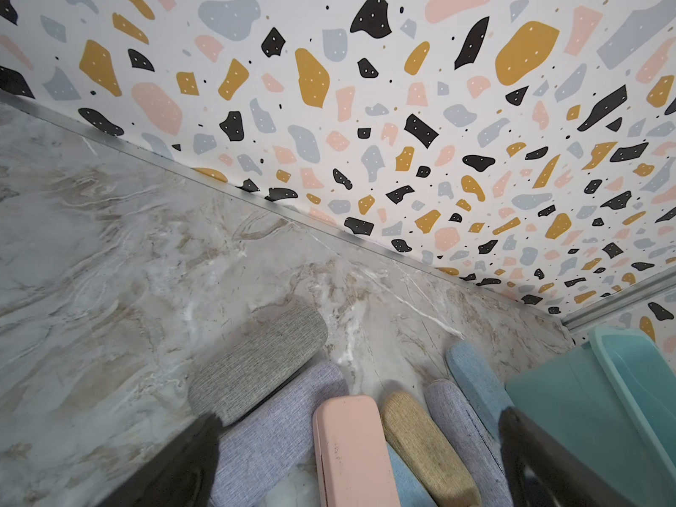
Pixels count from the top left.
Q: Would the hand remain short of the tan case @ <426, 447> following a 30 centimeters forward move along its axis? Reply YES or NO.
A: NO
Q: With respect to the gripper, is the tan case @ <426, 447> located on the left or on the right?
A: Right
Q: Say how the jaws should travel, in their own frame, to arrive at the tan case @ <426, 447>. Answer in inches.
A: 3 inches right / 10 inches down / 6 inches forward
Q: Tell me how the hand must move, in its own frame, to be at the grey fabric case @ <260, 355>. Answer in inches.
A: 4 inches left / 5 inches down / 6 inches forward
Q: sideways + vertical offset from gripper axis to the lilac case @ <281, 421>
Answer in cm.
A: 7 centimeters left / 16 centimeters down
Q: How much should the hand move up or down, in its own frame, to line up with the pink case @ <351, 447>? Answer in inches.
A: 7 inches down
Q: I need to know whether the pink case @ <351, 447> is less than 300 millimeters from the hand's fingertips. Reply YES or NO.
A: YES
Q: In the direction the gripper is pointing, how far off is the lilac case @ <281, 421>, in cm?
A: 12 centimeters
